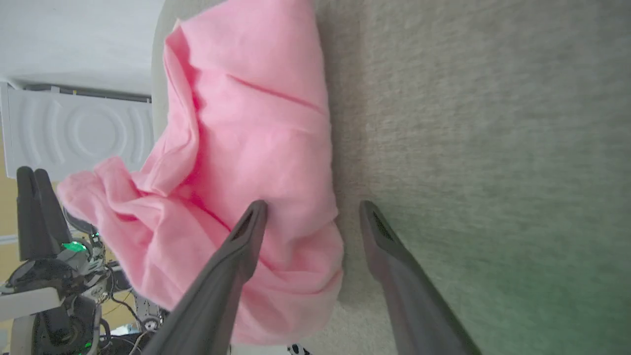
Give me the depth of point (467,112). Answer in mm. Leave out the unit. 75
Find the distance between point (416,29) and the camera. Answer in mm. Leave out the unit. 83
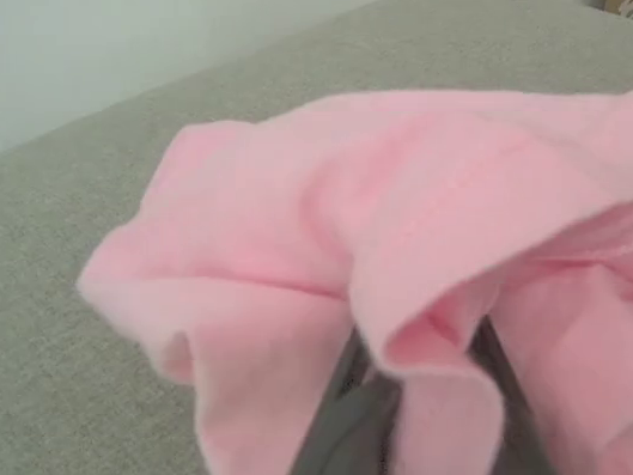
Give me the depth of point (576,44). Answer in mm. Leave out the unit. 369
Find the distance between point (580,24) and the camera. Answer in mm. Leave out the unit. 398
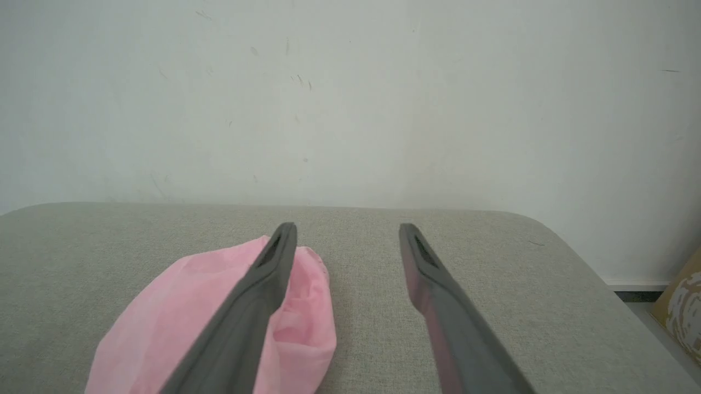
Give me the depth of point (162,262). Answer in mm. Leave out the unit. 336
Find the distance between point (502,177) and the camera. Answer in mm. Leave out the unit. 564
